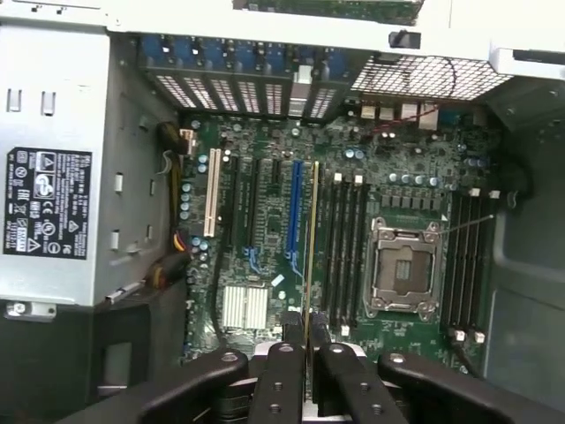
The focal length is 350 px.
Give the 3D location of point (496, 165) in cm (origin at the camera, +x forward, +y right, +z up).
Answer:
(35.7, 22.3, 5.2)

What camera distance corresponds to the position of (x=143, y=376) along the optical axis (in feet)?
0.78

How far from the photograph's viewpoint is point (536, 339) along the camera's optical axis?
296mm

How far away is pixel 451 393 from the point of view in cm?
8.5

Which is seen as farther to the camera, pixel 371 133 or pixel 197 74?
pixel 371 133

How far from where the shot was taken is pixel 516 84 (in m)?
0.26

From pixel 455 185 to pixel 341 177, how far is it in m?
0.12

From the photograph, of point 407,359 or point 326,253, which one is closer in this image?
point 407,359

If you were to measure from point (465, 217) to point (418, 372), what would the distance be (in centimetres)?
30.6

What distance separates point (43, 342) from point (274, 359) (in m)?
0.18

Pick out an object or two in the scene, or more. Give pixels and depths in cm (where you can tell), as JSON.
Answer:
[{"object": "ram", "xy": [311, 257]}, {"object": "socket", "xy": [403, 269], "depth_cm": 35.6}]

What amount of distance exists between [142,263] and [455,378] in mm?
253

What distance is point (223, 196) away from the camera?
35.3 centimetres

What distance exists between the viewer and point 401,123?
34.7cm

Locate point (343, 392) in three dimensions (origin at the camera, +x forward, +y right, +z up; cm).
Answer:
(8.3, 1.5, -4.2)

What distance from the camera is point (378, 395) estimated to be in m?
0.08

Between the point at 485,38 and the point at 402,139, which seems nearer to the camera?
the point at 485,38

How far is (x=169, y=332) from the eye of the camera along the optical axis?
28.6 centimetres
